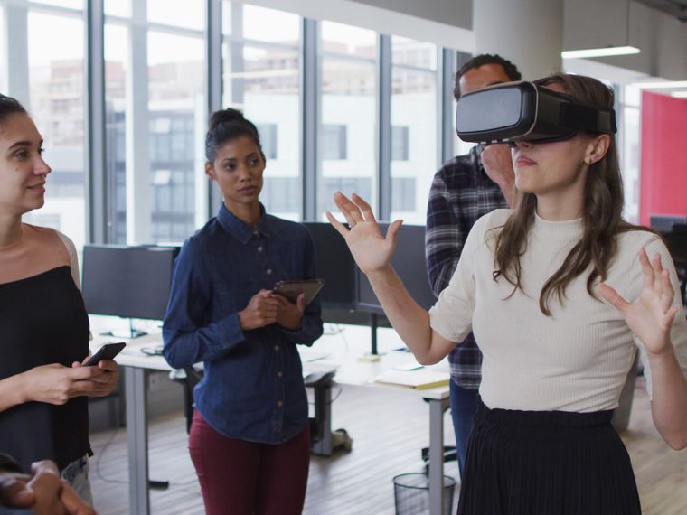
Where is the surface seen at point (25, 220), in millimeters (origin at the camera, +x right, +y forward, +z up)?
(-1934, 5316, 223)

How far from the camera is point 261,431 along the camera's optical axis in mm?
2458

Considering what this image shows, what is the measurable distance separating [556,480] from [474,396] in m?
0.94

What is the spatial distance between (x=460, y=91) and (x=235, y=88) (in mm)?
4205

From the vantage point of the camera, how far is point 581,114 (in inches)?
64.1

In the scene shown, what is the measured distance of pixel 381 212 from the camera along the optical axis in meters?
8.40

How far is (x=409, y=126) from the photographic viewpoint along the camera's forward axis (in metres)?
8.78

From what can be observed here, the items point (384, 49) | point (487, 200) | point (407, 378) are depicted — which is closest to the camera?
point (487, 200)

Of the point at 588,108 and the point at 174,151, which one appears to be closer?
the point at 588,108

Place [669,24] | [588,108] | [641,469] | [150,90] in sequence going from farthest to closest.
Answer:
[669,24] > [150,90] > [641,469] > [588,108]

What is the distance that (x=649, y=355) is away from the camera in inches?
60.6

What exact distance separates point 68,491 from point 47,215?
4580 mm

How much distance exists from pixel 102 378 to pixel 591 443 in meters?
1.00

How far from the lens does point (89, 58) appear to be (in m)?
5.56

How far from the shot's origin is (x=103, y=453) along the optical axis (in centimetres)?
512

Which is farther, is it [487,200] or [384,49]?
[384,49]

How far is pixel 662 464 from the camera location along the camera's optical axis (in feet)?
16.3

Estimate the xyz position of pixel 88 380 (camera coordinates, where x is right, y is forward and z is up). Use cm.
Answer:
(-53, 183, -26)

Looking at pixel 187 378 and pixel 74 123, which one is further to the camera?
pixel 74 123

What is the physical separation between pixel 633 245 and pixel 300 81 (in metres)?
5.83

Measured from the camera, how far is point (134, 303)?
4.38 m

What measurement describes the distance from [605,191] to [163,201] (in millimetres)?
4782

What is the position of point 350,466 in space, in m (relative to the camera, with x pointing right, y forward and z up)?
(0.04, 4.95, -1.17)
